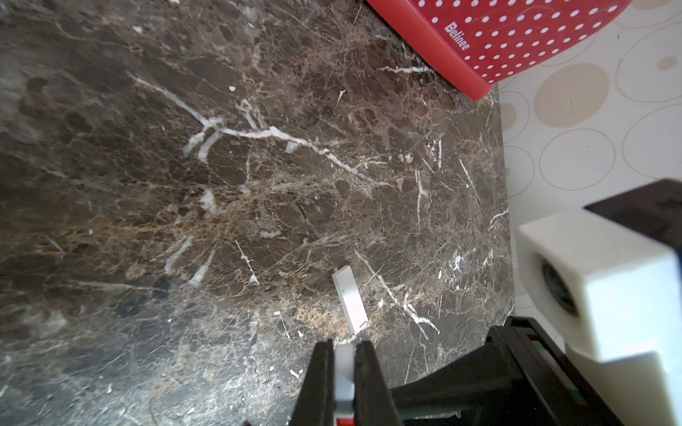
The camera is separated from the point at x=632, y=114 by 40.5 centimetres.
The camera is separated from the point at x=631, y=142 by 40.7 centimetres.
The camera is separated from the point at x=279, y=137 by 19.8 centimetres.
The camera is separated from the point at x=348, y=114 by 24.5 centimetres.
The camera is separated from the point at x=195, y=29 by 16.6 centimetres.
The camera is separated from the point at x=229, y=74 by 17.7 centimetres.
